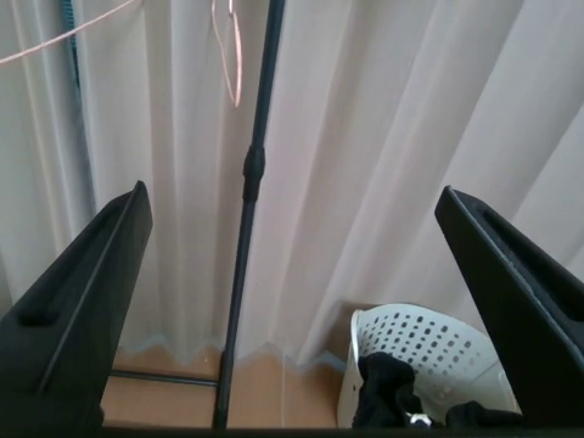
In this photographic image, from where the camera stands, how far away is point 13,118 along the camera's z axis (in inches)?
30.35

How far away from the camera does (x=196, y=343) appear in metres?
1.213

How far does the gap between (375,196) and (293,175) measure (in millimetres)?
182

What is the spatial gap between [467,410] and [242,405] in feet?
1.959

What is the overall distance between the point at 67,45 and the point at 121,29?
102 millimetres

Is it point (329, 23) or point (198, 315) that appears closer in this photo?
point (329, 23)

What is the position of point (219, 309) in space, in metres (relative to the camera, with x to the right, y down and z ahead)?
(-0.216, 0.270, 1.167)

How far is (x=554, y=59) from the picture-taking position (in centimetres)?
69.8

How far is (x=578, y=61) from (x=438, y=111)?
0.228 meters

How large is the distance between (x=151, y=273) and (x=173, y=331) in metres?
0.219

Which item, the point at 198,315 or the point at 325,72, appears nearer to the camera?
the point at 325,72

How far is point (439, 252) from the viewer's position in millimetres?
1000

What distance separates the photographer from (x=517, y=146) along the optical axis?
2.640 ft

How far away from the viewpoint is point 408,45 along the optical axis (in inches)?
26.94

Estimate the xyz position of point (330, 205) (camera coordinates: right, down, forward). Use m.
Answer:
(0.087, -0.032, 0.920)

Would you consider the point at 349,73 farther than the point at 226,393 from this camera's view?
No

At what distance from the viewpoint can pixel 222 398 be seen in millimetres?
1032

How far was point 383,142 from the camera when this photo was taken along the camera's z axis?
2.565 feet

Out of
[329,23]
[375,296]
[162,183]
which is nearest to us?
[329,23]

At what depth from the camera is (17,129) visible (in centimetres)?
78.6

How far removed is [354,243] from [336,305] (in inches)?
10.04

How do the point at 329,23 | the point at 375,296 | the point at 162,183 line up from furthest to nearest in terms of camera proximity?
the point at 375,296 > the point at 162,183 > the point at 329,23

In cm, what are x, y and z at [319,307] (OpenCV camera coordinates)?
(7.4, 24.1, 108.6)
